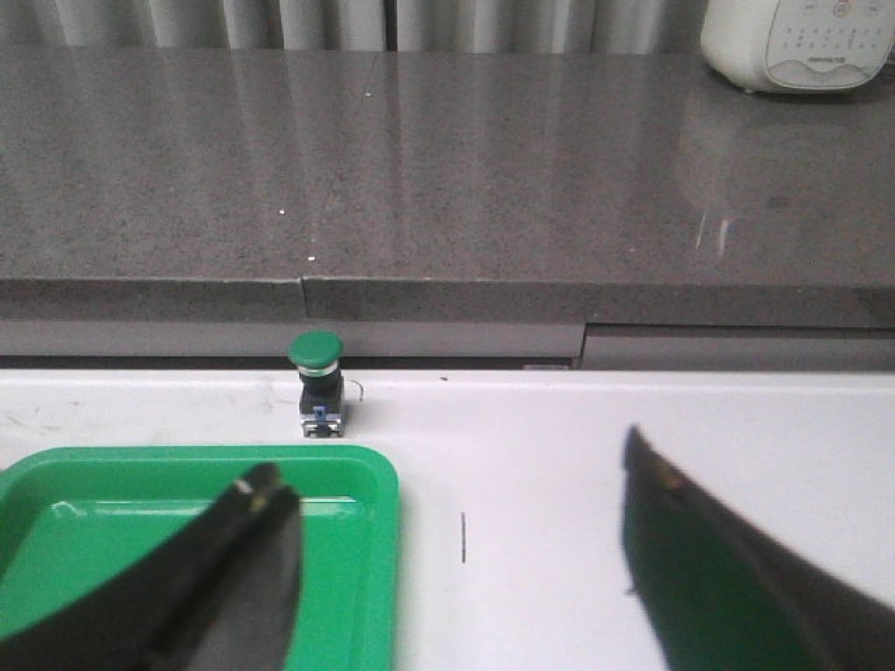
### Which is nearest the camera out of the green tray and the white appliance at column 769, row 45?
green tray

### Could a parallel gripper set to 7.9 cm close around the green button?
yes

